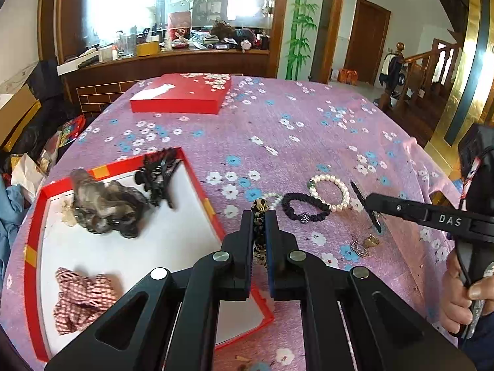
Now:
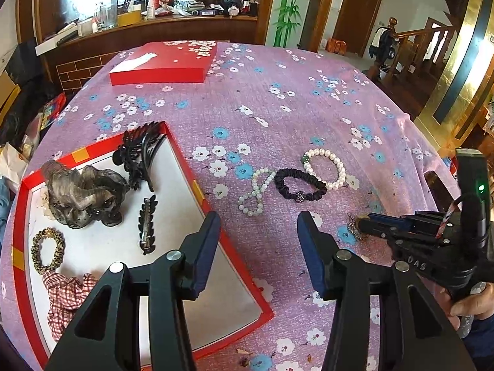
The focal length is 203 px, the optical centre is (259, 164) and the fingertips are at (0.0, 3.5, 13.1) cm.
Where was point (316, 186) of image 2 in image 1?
[320, 208]
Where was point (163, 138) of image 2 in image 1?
[179, 163]
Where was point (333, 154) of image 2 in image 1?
[337, 179]
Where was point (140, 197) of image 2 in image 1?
[158, 215]
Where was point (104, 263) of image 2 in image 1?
[119, 268]
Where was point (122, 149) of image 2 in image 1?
[142, 170]
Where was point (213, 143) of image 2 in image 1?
[226, 169]
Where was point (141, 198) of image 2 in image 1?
[158, 215]
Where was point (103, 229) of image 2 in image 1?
[120, 239]
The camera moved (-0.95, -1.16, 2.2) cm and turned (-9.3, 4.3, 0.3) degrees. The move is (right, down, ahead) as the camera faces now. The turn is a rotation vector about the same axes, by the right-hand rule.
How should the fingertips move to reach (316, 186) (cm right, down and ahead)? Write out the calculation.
In image 1: (320, 208)
Lens distortion: too large to triangulate
Estimated depth ~ 24.5 cm
Right of the camera ~ 7.0 cm
Down from the camera ~ 2.8 cm
Offset = (right, down, depth) - fingertips = (7.0, 2.8, 24.5) - (0.0, 3.5, 13.1) = (7.0, -0.7, 11.4) cm
If I closed now, would that point be between the fingertips? no
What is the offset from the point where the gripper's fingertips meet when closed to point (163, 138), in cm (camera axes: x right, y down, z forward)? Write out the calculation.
In image 1: (179, 163)
Lens distortion: small
With the camera's turn undone = (179, 163) rotated by (9.3, -4.3, -0.3) degrees = (159, 130)
Disparity in y = 130 - 138 = -8 px, too small to triangulate
Estimated depth ~ 25.7 cm
Right of the camera ~ -13.4 cm
Down from the camera ~ -3.5 cm
Offset = (right, down, depth) - fingertips = (-13.4, -3.5, 25.7) - (0.0, 3.5, 13.1) = (-13.4, -7.0, 12.6) cm
If I closed now, would that point be between the fingertips? no
